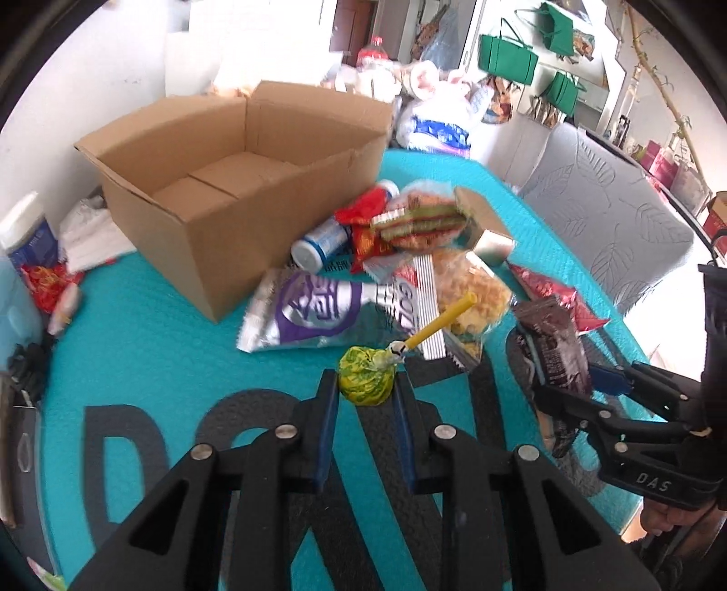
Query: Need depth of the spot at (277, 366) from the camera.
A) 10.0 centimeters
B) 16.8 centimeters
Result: B)
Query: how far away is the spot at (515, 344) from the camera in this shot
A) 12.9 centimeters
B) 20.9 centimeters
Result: B)
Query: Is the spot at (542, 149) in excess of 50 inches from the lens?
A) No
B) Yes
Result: B)
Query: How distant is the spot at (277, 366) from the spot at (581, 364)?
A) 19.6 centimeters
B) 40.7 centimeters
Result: A)
